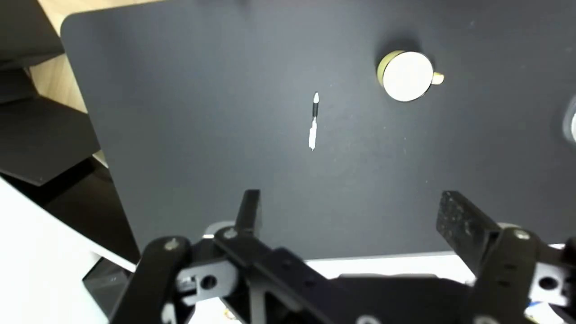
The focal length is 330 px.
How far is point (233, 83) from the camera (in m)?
0.74
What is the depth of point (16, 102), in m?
1.48
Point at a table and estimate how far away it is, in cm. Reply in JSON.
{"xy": [203, 112], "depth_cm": 76.9}
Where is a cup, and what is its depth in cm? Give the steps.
Location: (407, 77)
Endpoints: (384, 88), (428, 59)
Span in the image = sqrt((428 - 384)^2 + (88 - 59)^2) = 53 px
True span: about 9.4 cm
Depth = focal length * true span / span in the image = 330 * 9.4 / 53 = 58.5 cm
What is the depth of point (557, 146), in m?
0.76
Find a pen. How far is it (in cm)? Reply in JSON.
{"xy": [314, 119], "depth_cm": 76.2}
